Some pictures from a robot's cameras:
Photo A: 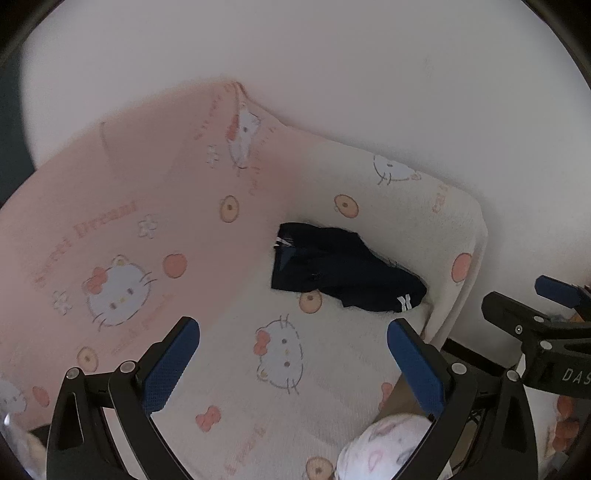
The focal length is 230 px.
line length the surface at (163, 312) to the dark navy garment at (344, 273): 433 millimetres
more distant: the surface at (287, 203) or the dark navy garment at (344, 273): the surface at (287, 203)
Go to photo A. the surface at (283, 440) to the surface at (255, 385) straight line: 122 millimetres
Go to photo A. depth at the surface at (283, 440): 286 millimetres
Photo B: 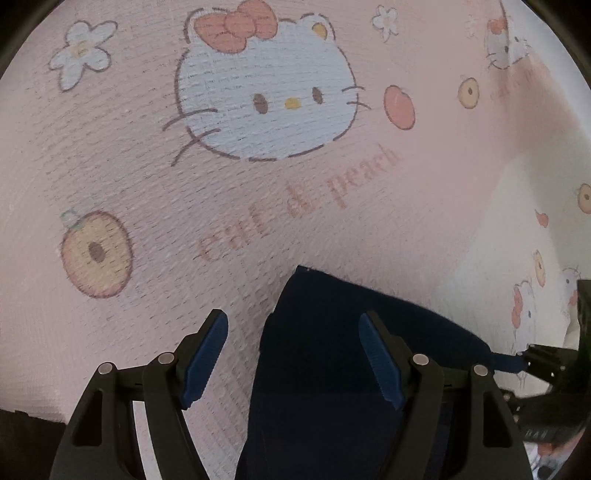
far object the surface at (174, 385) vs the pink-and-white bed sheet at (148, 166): the pink-and-white bed sheet at (148, 166)
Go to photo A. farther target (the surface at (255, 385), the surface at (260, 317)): the surface at (260, 317)
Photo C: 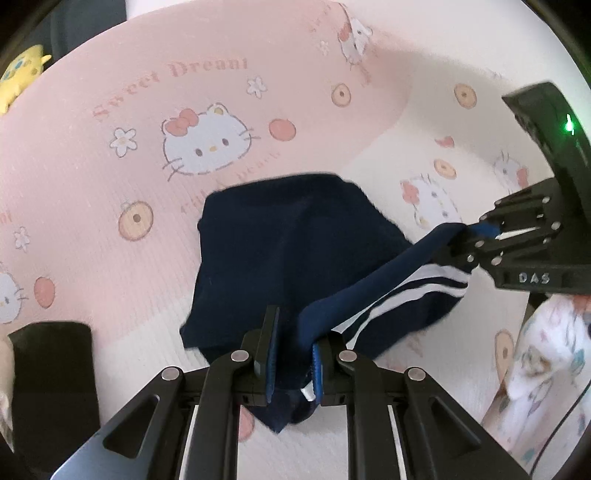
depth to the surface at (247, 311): 207 millimetres
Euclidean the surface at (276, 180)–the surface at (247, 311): 202 millimetres
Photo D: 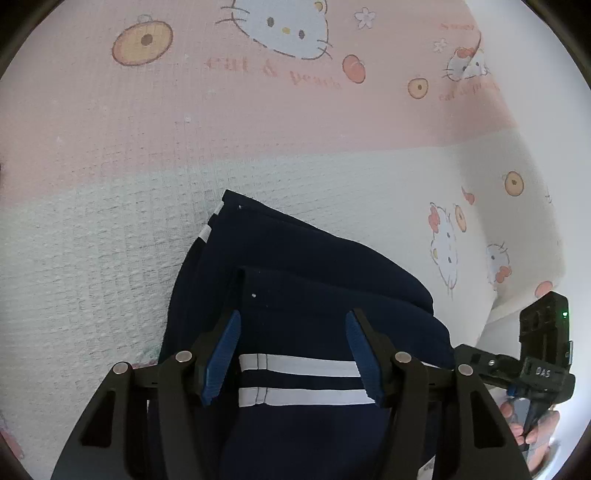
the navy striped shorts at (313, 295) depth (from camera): 151 millimetres
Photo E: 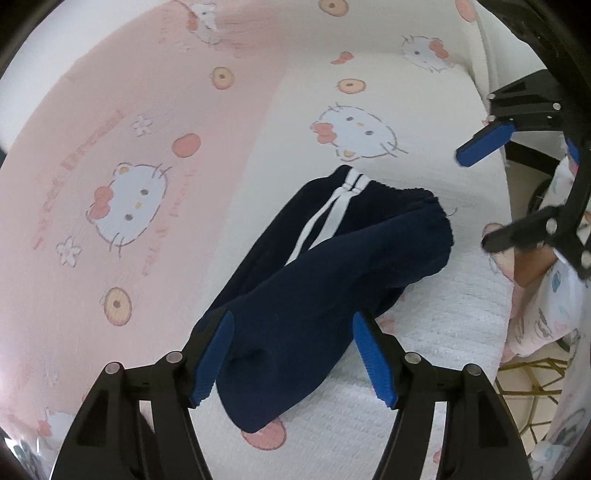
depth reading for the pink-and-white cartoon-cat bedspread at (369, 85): 299 millimetres
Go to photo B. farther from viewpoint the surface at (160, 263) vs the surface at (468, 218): the surface at (468, 218)
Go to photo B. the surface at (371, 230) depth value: 185 millimetres
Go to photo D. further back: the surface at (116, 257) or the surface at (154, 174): the surface at (154, 174)
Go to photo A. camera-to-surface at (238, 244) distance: 598 millimetres
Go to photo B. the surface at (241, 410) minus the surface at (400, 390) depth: 70 millimetres
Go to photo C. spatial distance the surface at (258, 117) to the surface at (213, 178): 182 millimetres
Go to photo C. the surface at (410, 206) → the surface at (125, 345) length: 478 millimetres
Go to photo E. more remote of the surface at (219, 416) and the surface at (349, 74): the surface at (349, 74)
